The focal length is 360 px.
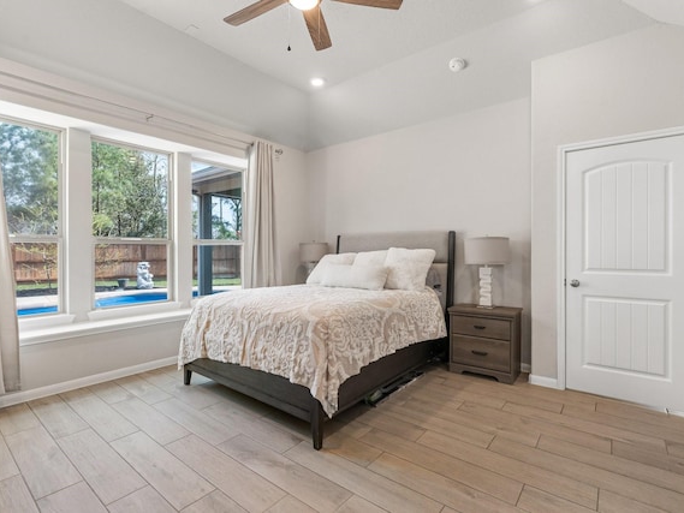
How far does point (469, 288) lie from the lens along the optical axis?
3865 mm

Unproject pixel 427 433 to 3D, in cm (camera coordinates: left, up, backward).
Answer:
(-54, -112, -233)

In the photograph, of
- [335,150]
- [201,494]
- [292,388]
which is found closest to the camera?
[201,494]

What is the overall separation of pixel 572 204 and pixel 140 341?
159 inches

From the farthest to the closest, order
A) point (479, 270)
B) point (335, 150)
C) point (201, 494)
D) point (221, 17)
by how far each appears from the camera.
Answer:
point (335, 150), point (479, 270), point (221, 17), point (201, 494)

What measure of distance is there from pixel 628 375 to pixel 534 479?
5.11 ft

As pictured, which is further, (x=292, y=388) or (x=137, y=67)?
(x=137, y=67)

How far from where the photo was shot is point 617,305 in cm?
287

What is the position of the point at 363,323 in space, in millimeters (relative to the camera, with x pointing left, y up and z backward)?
(-145, -460, -2495)

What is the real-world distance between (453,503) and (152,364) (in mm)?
2993

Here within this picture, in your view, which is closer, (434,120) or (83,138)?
(83,138)

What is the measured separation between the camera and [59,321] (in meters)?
3.14

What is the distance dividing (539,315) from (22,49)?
15.0 feet

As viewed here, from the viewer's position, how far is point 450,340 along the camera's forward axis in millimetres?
3526

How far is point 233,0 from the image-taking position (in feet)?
9.07

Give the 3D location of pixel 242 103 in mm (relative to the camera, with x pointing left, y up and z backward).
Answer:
(1115, 1700, -4017)

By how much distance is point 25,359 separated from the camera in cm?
273

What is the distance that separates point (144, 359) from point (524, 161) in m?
4.13

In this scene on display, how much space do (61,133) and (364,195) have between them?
3.20 metres

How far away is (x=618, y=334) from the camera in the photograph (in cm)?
286

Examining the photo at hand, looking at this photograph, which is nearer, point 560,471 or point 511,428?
point 560,471

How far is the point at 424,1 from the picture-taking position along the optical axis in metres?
2.78

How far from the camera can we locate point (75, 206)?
3.22 metres
